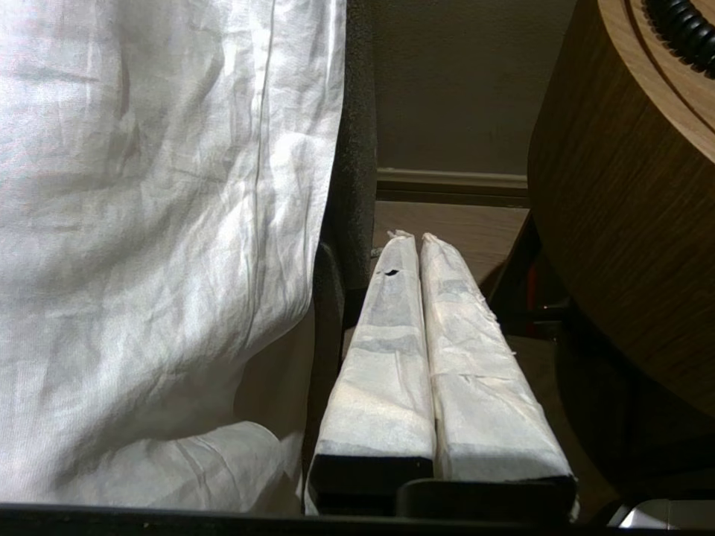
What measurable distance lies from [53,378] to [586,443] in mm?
613

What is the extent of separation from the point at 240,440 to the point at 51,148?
0.143 metres

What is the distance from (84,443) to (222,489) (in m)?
0.070

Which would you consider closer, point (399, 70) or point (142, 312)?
point (142, 312)

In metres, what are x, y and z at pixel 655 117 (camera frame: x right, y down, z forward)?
(0.133, -0.067, 0.214)

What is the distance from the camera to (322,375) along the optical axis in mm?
456

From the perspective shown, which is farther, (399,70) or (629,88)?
(399,70)

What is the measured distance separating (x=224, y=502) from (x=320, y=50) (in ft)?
0.673

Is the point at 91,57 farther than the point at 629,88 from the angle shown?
No

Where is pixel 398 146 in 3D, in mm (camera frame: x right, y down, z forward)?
(69, -206, 827)

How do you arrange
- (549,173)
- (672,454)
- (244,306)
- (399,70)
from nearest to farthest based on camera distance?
(244,306) → (549,173) → (672,454) → (399,70)

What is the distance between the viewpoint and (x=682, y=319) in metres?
0.250

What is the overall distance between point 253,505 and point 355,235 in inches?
13.99

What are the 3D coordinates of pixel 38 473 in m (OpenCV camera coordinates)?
(-0.086, 0.056, 0.134)

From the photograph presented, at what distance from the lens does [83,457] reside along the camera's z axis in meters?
0.144

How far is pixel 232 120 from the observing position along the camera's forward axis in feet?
0.727

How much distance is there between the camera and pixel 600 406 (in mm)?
607

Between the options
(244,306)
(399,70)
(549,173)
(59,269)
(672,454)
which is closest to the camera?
(59,269)

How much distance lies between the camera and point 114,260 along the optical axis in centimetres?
16.4

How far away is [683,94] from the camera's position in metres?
0.216

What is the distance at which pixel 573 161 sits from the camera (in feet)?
0.943

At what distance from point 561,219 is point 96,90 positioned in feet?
0.868

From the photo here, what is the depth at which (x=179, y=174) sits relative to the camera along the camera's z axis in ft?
0.633
